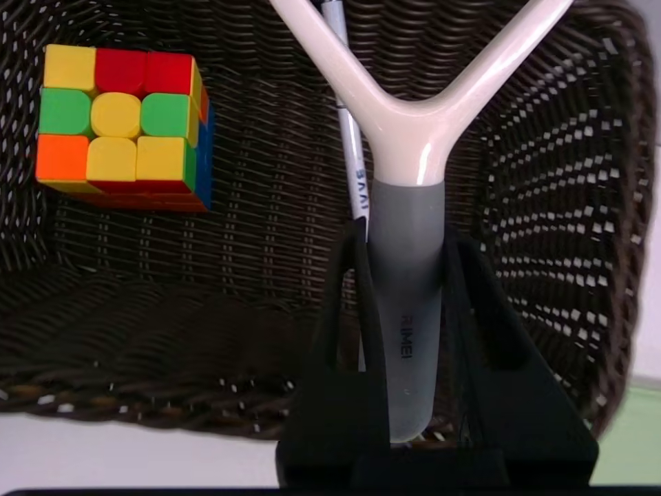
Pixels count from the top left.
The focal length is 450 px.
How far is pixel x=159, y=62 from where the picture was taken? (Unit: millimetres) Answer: About 189mm
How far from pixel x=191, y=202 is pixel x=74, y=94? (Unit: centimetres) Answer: About 6.2cm
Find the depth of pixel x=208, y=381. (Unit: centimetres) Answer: About 15.9cm
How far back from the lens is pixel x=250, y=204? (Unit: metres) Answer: About 0.248m
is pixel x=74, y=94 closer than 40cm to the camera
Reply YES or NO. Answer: YES
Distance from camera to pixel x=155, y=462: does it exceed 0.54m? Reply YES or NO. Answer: NO
